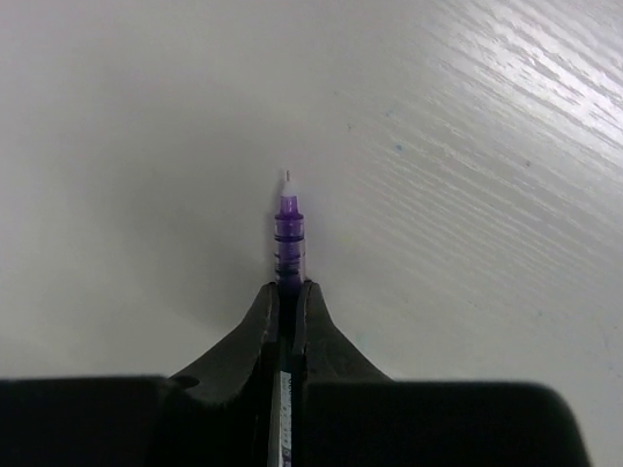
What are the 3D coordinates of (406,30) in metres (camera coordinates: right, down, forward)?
(0.027, -0.057, 0.129)

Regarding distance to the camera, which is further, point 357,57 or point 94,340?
point 94,340

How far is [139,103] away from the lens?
13.9 cm

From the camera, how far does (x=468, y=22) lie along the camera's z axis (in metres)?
0.13

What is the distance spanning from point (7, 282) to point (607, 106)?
0.20m

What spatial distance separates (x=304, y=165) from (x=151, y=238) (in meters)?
0.06

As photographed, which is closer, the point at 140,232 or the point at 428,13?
the point at 428,13

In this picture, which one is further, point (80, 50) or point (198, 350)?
point (198, 350)

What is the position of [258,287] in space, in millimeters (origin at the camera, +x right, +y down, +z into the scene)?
(-17, 18, 150)

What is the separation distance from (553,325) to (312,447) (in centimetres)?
13.9

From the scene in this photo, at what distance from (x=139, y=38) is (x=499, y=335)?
5.71 inches

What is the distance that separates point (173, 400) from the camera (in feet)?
0.12

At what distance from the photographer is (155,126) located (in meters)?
0.14

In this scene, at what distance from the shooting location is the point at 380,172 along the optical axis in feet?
0.45

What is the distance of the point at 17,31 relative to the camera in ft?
0.45

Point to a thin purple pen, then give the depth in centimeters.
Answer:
(287, 234), 13.9 centimeters

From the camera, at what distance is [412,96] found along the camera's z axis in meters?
0.13

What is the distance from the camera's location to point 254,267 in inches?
5.85
